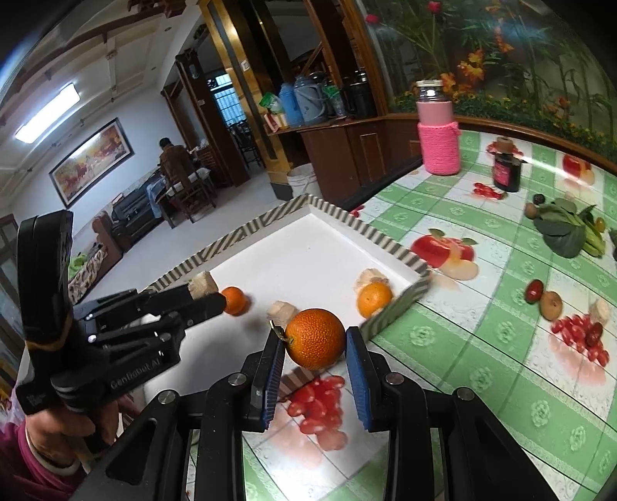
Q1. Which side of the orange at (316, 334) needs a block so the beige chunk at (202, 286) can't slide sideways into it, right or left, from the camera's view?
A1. left

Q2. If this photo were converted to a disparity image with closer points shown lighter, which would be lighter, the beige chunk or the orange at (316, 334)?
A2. the orange

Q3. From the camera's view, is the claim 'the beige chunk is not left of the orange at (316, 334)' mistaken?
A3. yes

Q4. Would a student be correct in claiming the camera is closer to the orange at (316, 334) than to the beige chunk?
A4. yes

